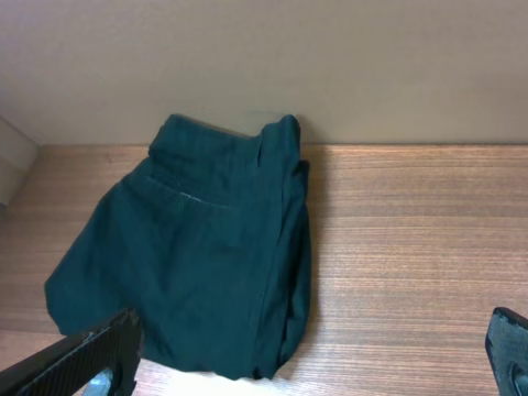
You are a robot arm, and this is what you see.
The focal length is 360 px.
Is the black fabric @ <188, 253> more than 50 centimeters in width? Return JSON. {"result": false}
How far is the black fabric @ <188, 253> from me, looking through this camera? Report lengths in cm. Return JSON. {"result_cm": 39.8}
